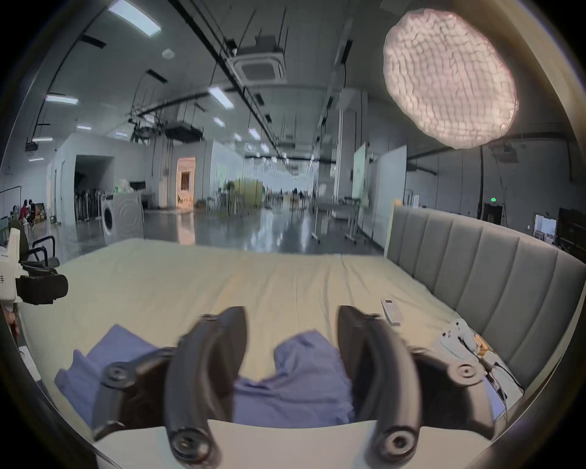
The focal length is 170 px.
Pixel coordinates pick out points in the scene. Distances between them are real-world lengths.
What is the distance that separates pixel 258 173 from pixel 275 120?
2.65 metres

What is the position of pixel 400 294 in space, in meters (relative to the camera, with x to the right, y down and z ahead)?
(0.449, 0.248, 0.609)

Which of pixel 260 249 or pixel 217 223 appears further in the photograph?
pixel 217 223

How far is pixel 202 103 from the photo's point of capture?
5064mm

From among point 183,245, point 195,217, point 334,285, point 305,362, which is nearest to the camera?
point 305,362

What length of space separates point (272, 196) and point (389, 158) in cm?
500.8

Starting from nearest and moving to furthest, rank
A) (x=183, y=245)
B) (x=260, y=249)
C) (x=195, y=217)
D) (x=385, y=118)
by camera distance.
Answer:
(x=183, y=245)
(x=260, y=249)
(x=195, y=217)
(x=385, y=118)

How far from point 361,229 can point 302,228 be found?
157.8 cm

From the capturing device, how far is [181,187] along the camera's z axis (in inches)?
252.86

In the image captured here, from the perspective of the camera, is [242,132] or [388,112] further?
[242,132]

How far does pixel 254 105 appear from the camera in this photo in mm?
5450

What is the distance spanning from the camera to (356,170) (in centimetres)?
404.6

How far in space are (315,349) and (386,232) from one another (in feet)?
9.66

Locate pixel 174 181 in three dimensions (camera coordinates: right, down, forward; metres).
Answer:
(-5.227, -2.354, 6.255)

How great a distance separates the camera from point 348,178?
18.503 feet

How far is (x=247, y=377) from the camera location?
27.2 cm

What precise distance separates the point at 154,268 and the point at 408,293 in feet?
3.80

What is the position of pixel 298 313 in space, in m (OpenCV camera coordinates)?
(0.016, 0.247, 0.510)

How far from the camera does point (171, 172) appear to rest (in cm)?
617.3

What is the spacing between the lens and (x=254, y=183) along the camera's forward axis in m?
6.74

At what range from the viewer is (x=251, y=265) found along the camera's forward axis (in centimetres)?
83.9

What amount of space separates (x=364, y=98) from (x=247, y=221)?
244.26 inches
